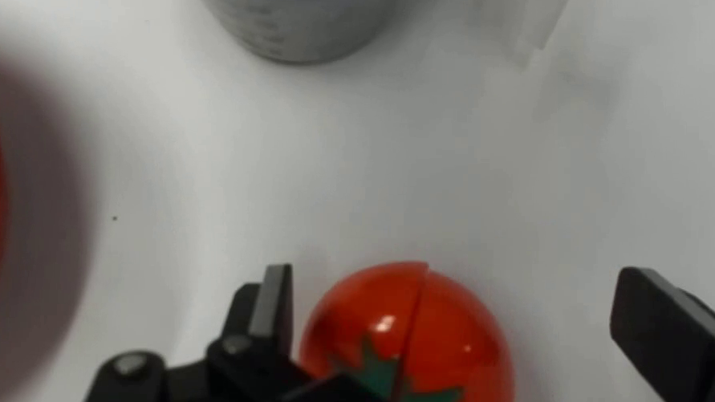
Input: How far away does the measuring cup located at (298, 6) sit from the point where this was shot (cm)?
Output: Depth: 14.3 cm.
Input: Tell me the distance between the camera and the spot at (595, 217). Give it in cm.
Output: Maybe 19.4 cm.
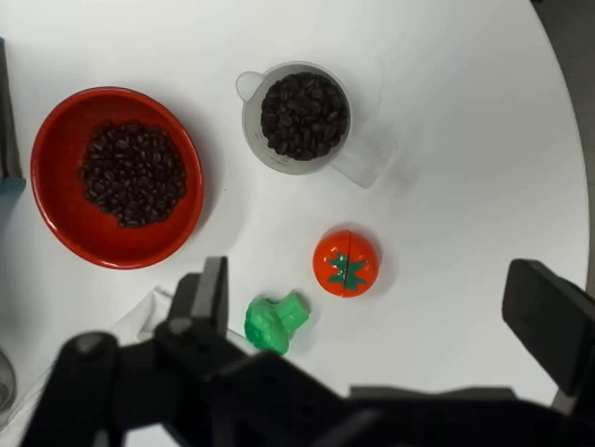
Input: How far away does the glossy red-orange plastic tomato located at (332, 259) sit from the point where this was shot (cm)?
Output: Depth: 44.1 cm.
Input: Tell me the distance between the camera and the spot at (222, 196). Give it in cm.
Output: Maybe 48.8 cm.
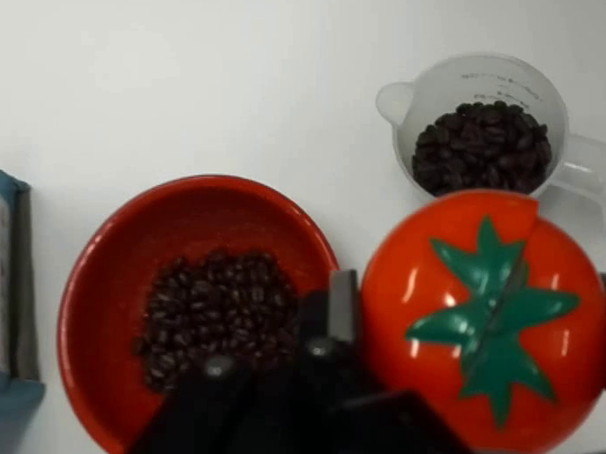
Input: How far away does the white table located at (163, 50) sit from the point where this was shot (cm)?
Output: Depth: 47.6 cm.
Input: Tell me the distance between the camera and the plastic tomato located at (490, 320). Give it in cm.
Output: Maybe 12.7 cm.
